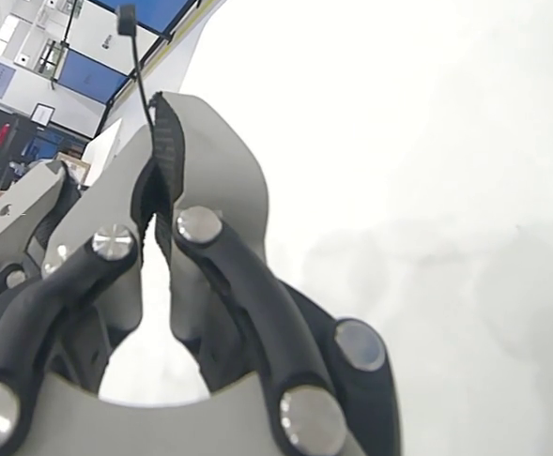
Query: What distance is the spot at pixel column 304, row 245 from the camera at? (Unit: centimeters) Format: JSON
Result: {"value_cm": 28.7}
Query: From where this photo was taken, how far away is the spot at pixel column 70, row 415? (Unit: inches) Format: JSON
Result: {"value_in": 2.6}
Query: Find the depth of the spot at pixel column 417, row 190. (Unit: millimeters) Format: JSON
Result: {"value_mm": 231}
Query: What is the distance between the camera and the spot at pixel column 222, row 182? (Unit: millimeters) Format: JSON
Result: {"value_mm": 101}
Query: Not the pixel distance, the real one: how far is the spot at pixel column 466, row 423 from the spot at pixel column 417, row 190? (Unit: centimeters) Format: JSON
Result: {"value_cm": 9.6}
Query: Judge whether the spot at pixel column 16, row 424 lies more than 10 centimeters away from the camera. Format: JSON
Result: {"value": false}
